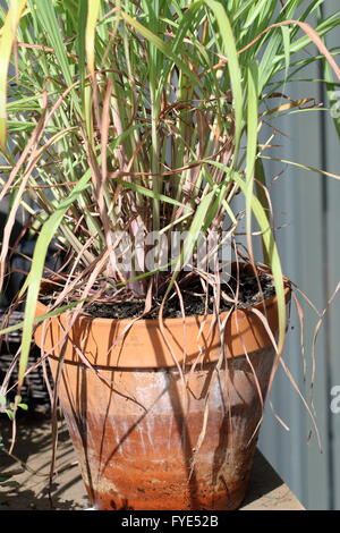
Tell me how far into the scene the terracotta pot at (x=158, y=411) sits, measured from the camera.
I'd say 4.2 feet.

